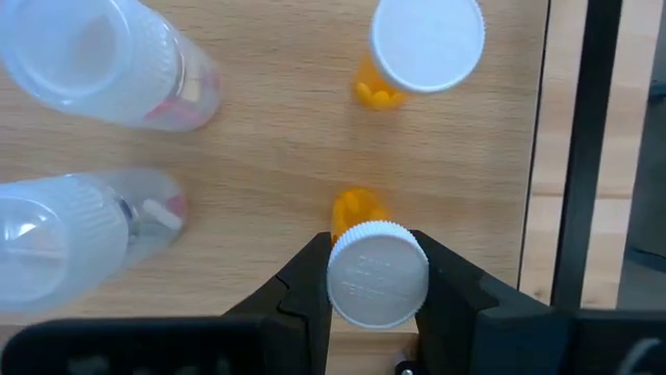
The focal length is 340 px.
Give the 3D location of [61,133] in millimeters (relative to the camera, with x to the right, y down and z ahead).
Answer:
(-111, -22, 132)

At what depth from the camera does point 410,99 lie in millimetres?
138

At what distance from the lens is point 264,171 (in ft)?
0.455

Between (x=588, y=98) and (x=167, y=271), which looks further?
(x=167, y=271)

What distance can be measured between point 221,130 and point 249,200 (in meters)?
0.030

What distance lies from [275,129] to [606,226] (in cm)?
32.5

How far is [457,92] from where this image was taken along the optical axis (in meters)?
0.139

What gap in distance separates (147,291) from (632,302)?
1.485 meters

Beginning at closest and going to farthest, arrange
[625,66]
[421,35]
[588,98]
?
[421,35], [588,98], [625,66]

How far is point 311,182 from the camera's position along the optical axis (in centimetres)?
14.0

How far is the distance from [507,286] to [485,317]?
1.3 cm

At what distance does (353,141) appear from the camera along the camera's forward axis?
5.48 inches

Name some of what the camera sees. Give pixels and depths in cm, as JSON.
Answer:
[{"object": "orange capped bottle", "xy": [377, 273], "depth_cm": 8.2}]

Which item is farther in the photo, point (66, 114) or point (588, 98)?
point (66, 114)

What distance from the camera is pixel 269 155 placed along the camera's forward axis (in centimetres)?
13.8

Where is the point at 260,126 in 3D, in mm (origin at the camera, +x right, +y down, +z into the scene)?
(-32, -25, 137)

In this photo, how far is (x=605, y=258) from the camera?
310mm

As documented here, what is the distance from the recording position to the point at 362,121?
138 millimetres
